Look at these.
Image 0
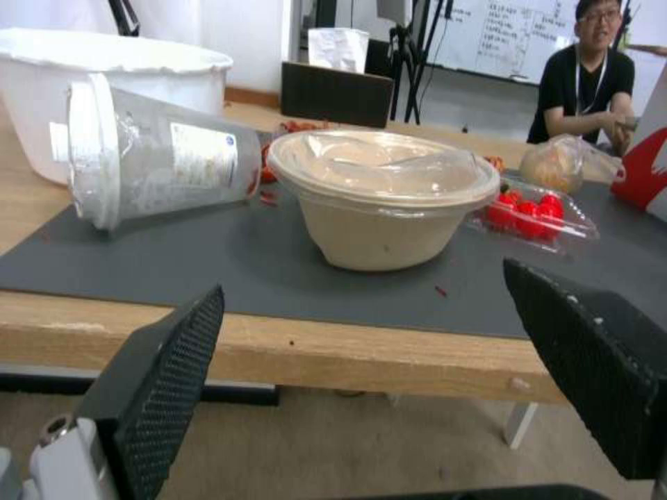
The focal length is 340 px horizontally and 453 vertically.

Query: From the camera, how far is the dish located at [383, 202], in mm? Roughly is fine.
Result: 218 millimeters
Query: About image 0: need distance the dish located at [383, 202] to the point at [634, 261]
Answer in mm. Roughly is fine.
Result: 338 millimeters
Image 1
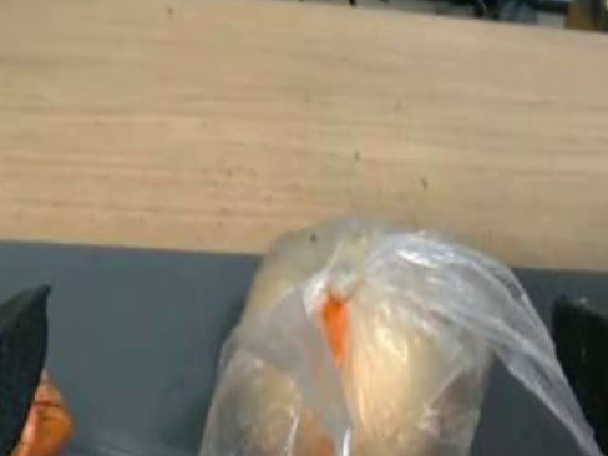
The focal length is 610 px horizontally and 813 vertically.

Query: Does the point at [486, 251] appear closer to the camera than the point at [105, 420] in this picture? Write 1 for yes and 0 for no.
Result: 0
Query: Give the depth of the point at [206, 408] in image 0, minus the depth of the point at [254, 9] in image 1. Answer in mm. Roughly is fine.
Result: 644 millimeters
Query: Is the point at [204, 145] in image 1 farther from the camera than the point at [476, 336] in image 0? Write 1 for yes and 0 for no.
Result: 1
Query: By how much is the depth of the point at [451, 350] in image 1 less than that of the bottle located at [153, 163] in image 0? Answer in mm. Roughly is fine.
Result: 73 millimeters
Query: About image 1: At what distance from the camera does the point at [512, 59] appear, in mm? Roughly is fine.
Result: 472 millimeters
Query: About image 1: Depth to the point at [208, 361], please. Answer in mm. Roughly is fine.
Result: 232 millimeters
